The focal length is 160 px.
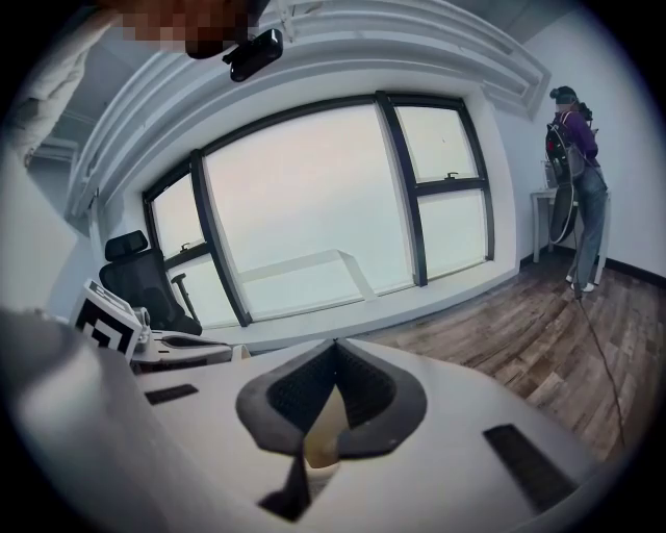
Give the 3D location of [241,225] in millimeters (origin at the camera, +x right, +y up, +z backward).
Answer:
(-790, 312, -1211)

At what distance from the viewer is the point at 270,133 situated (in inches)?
40.99

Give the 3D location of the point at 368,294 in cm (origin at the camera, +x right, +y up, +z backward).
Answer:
(29.4, -27.4, -129.5)

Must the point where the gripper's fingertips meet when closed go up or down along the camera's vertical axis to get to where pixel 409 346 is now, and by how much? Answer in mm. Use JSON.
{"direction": "down", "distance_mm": 446}

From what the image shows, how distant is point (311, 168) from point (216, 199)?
34.89 inches

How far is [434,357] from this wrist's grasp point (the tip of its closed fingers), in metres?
0.909

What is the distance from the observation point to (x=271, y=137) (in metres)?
1.051

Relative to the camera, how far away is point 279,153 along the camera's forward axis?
1.086 m

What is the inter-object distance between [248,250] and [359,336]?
1.139 m

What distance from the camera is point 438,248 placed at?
1.272m

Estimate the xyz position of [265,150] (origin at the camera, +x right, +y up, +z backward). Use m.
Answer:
(-0.565, 0.921, -1.074)

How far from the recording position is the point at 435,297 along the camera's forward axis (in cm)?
105.7

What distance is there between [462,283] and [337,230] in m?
1.147

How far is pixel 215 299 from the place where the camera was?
1.328 metres

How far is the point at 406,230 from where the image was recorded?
123.1 centimetres

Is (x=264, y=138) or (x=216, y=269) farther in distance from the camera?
(x=216, y=269)

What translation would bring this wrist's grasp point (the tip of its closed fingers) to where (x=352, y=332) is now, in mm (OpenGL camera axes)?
(134, -448, -940)

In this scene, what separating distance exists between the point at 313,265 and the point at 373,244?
1.726 ft

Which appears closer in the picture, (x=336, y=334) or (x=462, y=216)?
(x=336, y=334)

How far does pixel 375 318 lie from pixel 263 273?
3.250 ft

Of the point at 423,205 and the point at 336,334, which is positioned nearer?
the point at 336,334

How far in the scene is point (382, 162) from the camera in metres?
1.119

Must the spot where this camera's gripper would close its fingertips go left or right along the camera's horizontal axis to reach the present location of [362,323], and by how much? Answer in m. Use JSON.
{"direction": "right", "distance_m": 0.204}

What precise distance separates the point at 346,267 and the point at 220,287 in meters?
1.212

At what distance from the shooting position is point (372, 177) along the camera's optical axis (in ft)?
3.759
